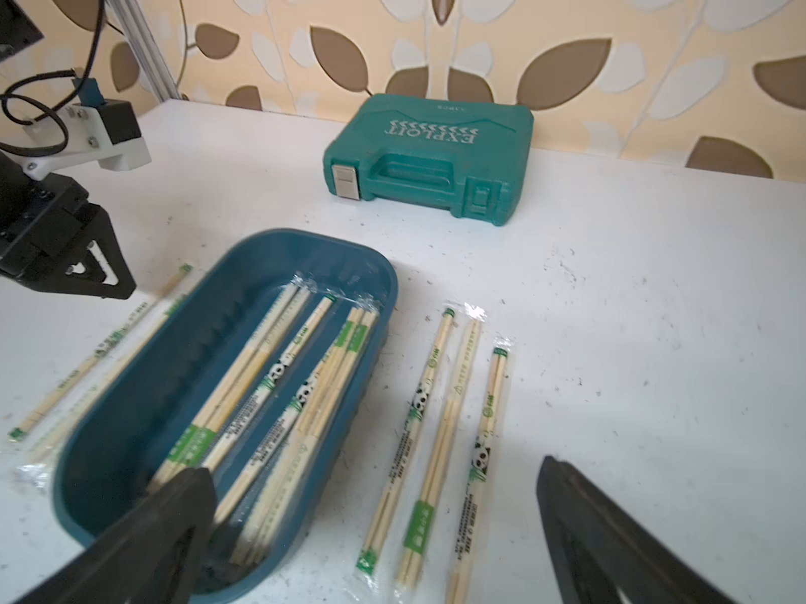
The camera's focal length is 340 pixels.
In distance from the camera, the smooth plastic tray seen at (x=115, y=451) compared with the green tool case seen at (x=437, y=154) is closer.
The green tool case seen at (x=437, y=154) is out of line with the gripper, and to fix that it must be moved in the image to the left.
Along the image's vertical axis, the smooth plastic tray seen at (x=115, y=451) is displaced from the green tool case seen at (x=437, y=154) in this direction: down.
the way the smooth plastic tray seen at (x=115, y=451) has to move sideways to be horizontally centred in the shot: right.
